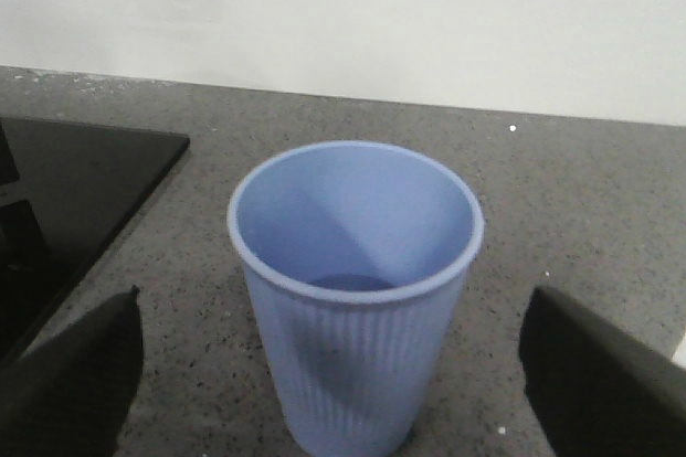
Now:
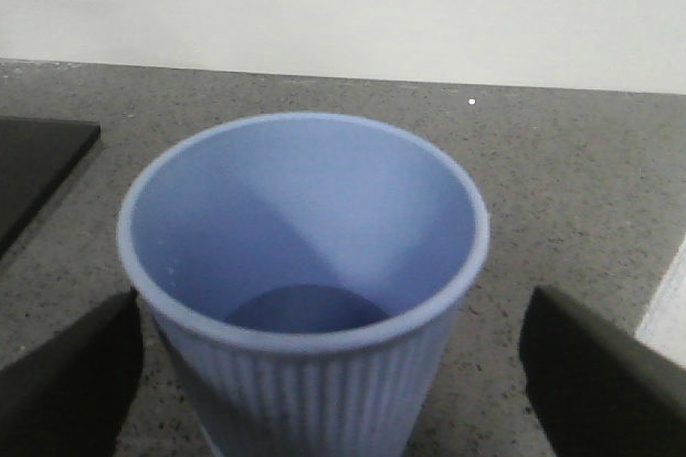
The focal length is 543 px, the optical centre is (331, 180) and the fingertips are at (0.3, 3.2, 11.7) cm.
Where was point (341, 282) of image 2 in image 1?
[378, 272]
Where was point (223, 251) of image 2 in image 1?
[292, 242]
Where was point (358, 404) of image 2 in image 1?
[385, 347]
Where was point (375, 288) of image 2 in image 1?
[403, 279]
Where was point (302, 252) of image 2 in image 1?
[350, 249]
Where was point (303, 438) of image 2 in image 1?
[347, 369]
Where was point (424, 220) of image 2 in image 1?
[441, 227]
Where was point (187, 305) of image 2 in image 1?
[277, 270]
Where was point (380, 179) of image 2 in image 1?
[410, 194]
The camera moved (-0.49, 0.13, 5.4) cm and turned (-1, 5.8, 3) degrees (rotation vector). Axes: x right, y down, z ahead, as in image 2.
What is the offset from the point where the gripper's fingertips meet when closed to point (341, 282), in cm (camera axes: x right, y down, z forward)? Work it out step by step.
Match in image 1: (378, 272)
Lens distortion: small
With the camera's turn undone = (378, 272) rotated by (1, -5.8, -3) degrees = (327, 261)
Disparity in y = 261 - 282 = -21 px
Pixels from centre = 261 - 180 = 81 px
Depth = (focal length * move down - pixels from centre * move ahead) / disparity = (543 * 0.13 - 81 * 5.4) / (-21) = (70.59 - 437.4) / (-21) = -366.81 / (-21) = 17.5 cm
Right of the camera = (x - centre x) * depth / focal length = (341 - 331) * 17.5 / 543 = 0.3 cm
Down from the camera = (y - centre y) * depth / focal length = (282 - 180) * 17.5 / 543 = 3.3 cm
Offset = (right, down, depth) - fingertips = (0.3, 3.3, 17.5) - (0.3, 3.2, 11.7) = (0.0, 0.1, 5.8) cm
Is that point where the fingertips would close? no
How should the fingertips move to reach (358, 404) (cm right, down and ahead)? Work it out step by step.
Match in image 1: (385, 347)
Lens distortion: small
With the camera's turn undone = (385, 347) rotated by (1, -5.8, -3) degrees = (338, 334)
Disparity in y = 334 - 404 = -70 px
Pixels from centre = 334 - 180 = 154 px
Depth = (focal length * move down - pixels from centre * move ahead) / disparity = (543 * 0.13 - 154 * 5.4) / (-70) = (70.59 - 831.6) / (-70) = -761.01 / (-70) = 10.9 cm
Right of the camera = (x - centre x) * depth / focal length = (358 - 331) * 10.9 / 543 = 0.5 cm
Down from the camera = (y - centre y) * depth / focal length = (404 - 180) * 10.9 / 543 = 4.5 cm
Offset = (right, down, depth) - fingertips = (0.5, 4.5, 10.9) - (0.3, 3.2, 11.7) = (0.2, 1.3, -0.8) cm
Is that point where the fingertips would close? yes
